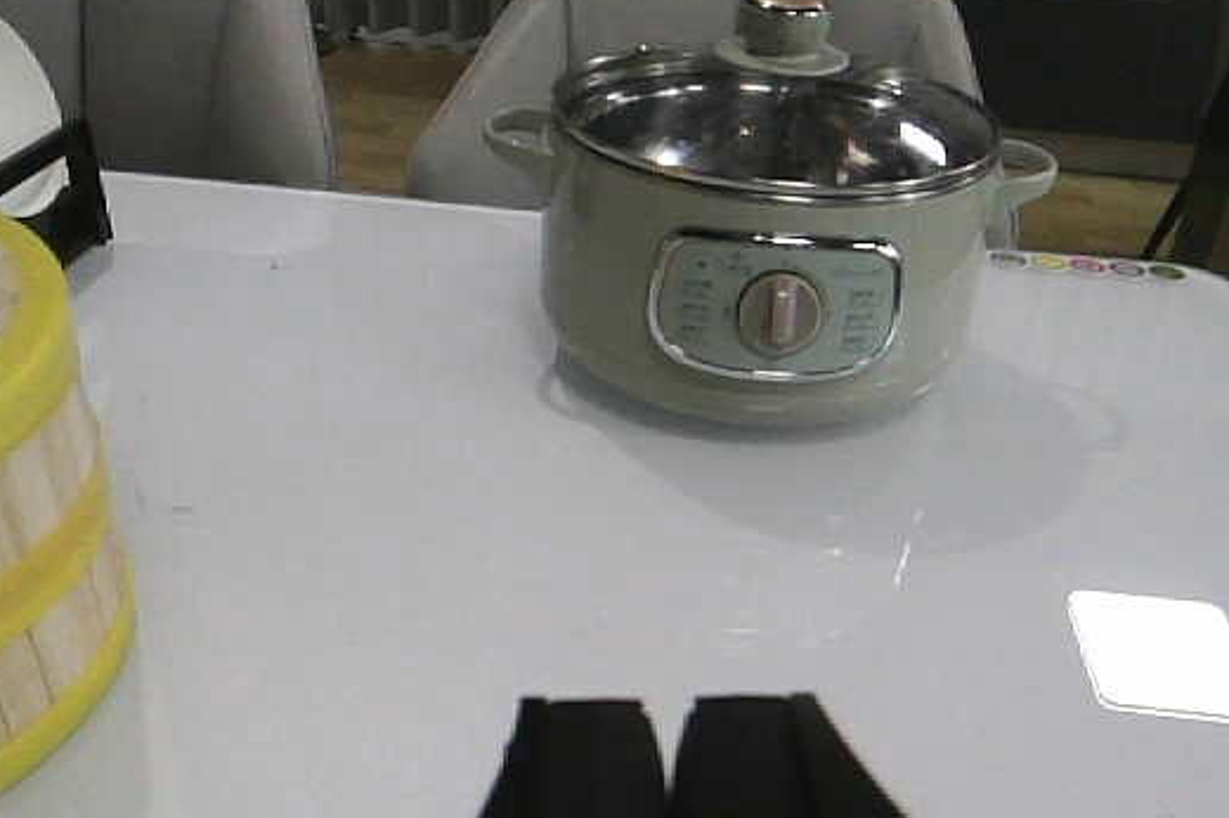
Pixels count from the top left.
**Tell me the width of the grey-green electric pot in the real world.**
~0.251m

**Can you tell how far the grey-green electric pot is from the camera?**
~0.525m

